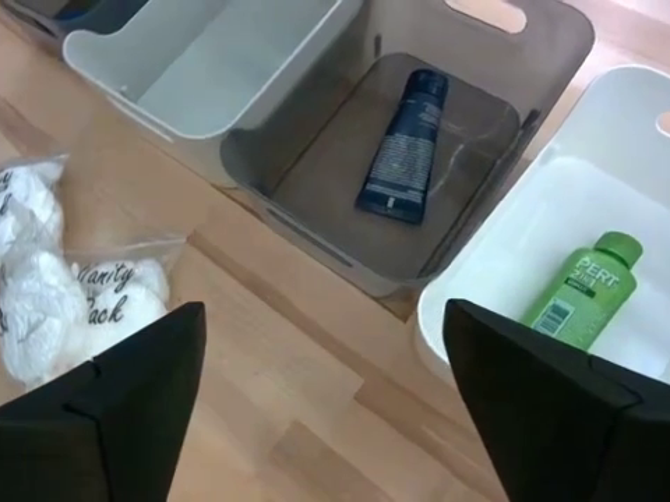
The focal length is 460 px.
- Between the white tray at pixel (665, 166) and the green bottle at pixel (584, 283), which sits farther from the robot's fingertips?
= white tray
- To reach the white tray at pixel (665, 166), which way would the bag at pixel (78, 296) need to slide across the image, right or left?
= right
- in the photo, does the white tray at pixel (665, 166) have to go down or up to get to the bag at pixel (78, 296)?
= down
- With a forward move of 70 mm, do the fingertips end up beyond where they'd be level with the bag at pixel (78, 296)?
= No
